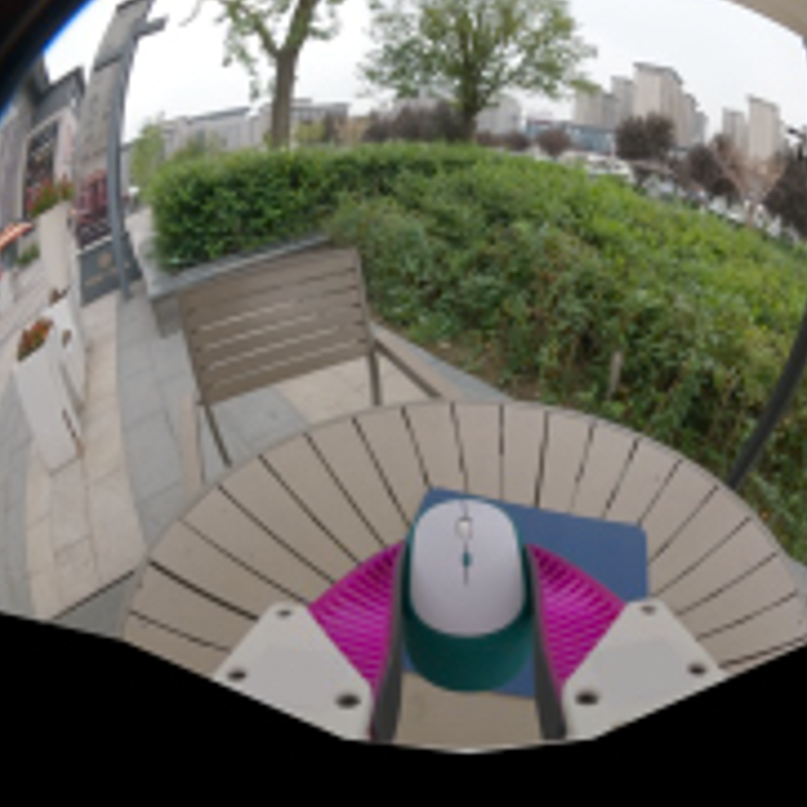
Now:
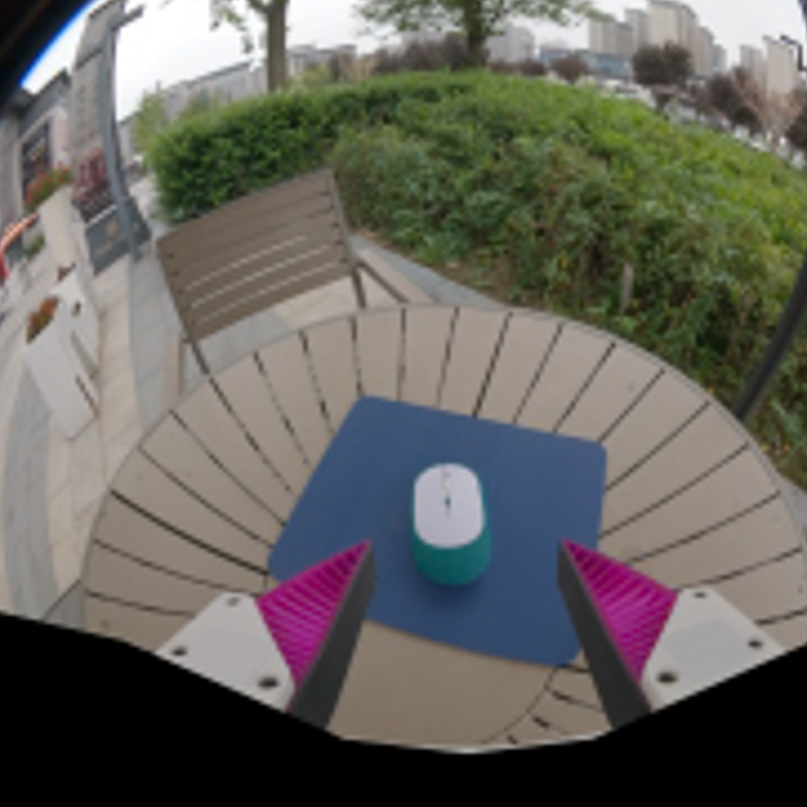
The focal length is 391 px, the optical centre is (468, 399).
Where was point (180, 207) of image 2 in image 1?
[176, 253]
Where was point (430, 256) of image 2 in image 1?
[422, 335]
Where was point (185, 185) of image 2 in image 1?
[183, 231]
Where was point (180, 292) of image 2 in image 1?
[198, 350]
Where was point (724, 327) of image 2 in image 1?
[706, 408]
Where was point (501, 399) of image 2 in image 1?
[556, 491]
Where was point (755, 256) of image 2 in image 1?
[740, 341]
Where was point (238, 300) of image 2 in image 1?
[255, 369]
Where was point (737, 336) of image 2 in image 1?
[720, 417]
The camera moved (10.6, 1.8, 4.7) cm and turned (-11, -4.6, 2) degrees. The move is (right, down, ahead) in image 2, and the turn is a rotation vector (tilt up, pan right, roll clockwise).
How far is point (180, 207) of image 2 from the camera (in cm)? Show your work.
Match in image 1: (176, 253)
Lens distortion: too large to triangulate
Depth ≈ 206.1 cm
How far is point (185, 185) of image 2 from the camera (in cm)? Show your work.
Match in image 1: (183, 231)
Lens distortion: too large to triangulate
Depth ≈ 195.9 cm
